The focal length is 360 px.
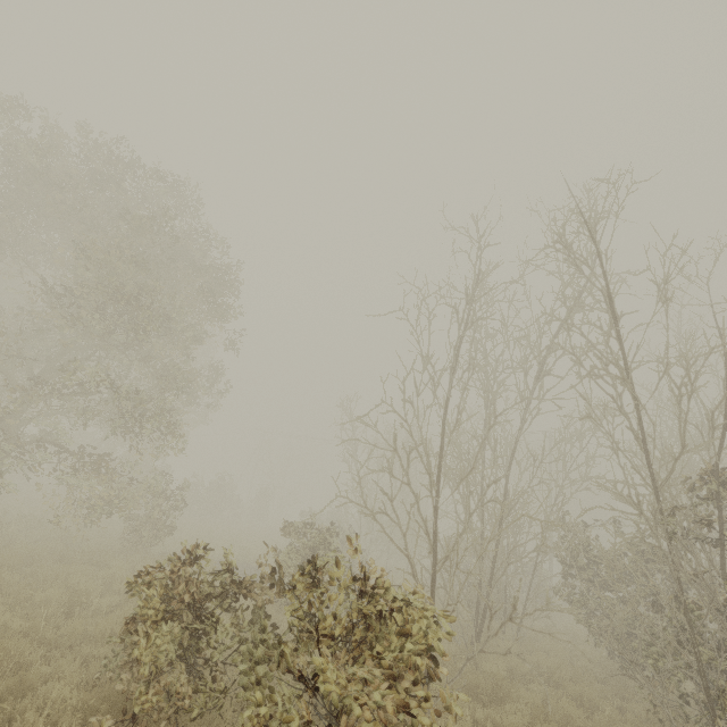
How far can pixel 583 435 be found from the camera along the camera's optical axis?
1320 cm

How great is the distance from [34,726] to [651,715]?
11.5 meters

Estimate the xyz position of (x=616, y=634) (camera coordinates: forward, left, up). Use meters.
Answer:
(10.11, -7.03, -7.53)

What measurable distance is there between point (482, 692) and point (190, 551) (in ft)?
23.2

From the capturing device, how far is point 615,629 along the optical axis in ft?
34.2

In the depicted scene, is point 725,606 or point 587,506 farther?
point 587,506

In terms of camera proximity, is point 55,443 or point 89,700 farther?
point 55,443

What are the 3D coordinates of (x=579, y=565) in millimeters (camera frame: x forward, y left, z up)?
(11719, -6976, -6500)

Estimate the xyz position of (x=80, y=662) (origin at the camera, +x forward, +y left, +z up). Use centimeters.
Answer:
(582, 454, -480)

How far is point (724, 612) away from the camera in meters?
6.33

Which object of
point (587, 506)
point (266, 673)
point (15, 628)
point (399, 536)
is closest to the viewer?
point (266, 673)

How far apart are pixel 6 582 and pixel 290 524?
6489mm

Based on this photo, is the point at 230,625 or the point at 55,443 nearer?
the point at 230,625

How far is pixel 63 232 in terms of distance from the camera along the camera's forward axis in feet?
47.5

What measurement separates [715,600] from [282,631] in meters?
9.04

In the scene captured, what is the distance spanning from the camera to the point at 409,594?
3.86 m

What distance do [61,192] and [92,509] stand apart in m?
10.6

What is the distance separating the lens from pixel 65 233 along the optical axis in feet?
47.8

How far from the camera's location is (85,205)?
1182 centimetres

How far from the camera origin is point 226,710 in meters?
5.04

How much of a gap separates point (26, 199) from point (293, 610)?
52.3ft

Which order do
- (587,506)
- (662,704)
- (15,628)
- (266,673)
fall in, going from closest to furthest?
(266,673)
(15,628)
(662,704)
(587,506)
